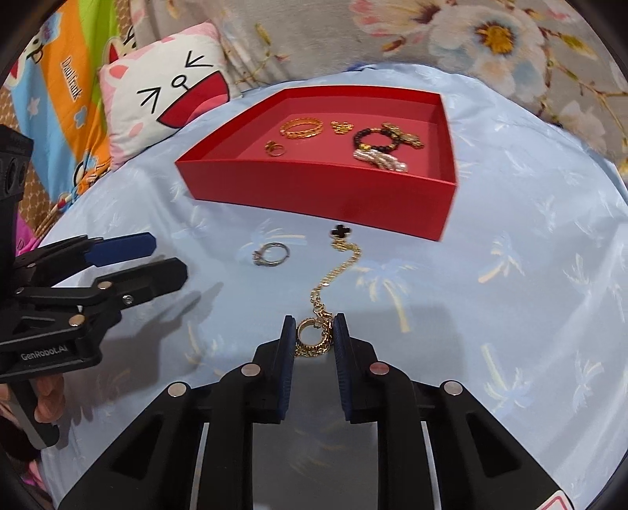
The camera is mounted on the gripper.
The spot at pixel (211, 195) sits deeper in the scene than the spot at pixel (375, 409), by 0.151 m.
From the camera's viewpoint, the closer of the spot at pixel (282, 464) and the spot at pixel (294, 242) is the spot at pixel (282, 464).
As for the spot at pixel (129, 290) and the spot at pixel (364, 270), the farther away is the spot at pixel (364, 270).
